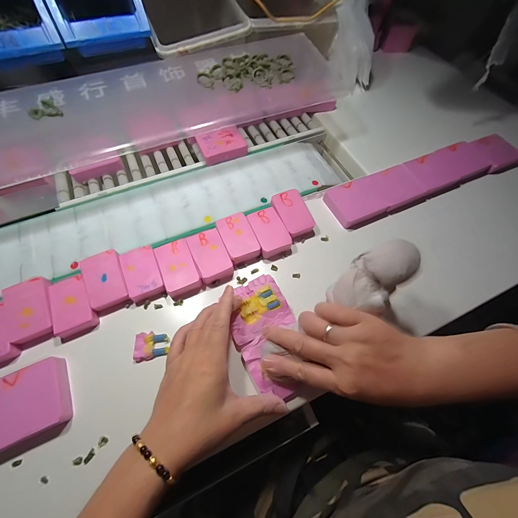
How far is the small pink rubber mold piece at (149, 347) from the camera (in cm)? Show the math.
Endpoints: (133, 347), (169, 347)
True size: about 4.2 cm
Apparent size = 169 - 133 = 36 px
Focal length: about 250 px
Distance from the camera = focal length * true size / apparent size = 250 * 4.2 / 36 = 29.2 cm
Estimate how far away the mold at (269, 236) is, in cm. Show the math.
Endpoints: (261, 209), (279, 254)
True size: about 7.1 cm
Apparent size = sqrt((279 - 261)^2 + (254 - 209)^2) = 48 px
Distance from the camera = focal length * true size / apparent size = 250 * 7.1 / 48 = 37.0 cm
